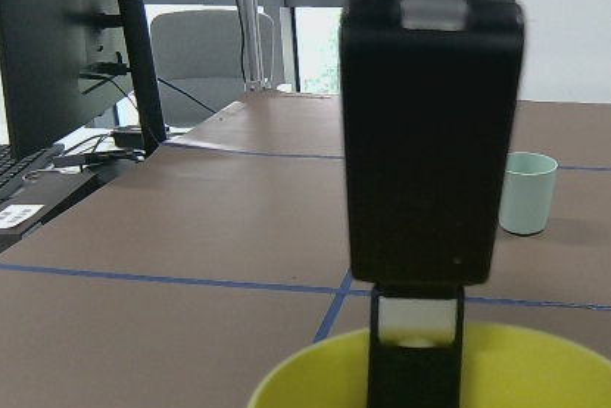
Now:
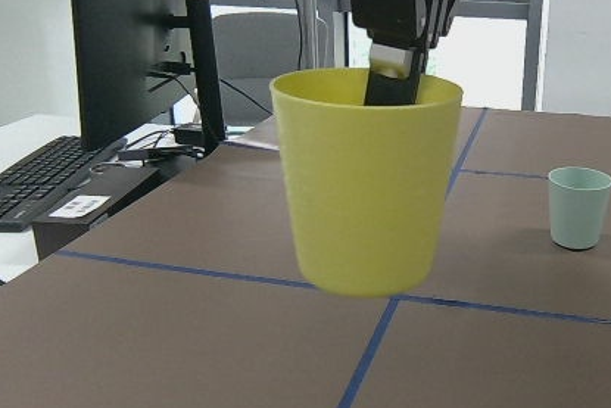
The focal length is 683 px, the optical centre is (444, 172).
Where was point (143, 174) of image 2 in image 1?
[80, 180]
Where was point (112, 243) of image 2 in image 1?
[45, 252]
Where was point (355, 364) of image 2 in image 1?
hidden
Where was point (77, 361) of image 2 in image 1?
[6, 377]
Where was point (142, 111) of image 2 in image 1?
[76, 115]
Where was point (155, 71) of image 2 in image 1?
[88, 73]
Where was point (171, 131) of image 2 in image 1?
[110, 135]
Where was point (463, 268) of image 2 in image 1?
hidden
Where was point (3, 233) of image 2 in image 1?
out of view
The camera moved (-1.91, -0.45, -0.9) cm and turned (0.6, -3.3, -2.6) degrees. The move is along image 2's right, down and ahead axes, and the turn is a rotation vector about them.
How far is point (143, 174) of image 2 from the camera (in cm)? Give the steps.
In image 1: (80, 180)
Lens distortion: small
Without the rotation = (80, 180) rotated by (-0.6, 3.3, 2.6) degrees = (129, 172)
Shift in x = 129 - 143 = -14 px
Pixels from centre = 129 - 444 = -315 px
Depth = (focal length * move right - pixels from centre * move ahead) / shift = (683 * (-1.91) - (-315) * (-0.9)) / (-14) = (-1304.53 - 283.5) / (-14) = -1588.03 / (-14) = 113.4 cm
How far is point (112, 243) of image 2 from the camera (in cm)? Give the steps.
In image 1: (45, 252)
Lens distortion: small
Without the rotation = (45, 252) rotated by (-0.6, 3.3, 2.6) degrees = (92, 240)
Shift in x = 92 - 112 = -20 px
Pixels from centre = 92 - 444 = -352 px
Depth = (focal length * move right - pixels from centre * move ahead) / shift = (683 * (-1.91) - (-352) * (-0.9)) / (-20) = (-1304.53 - 316.8) / (-20) = -1621.33 / (-20) = 81.1 cm
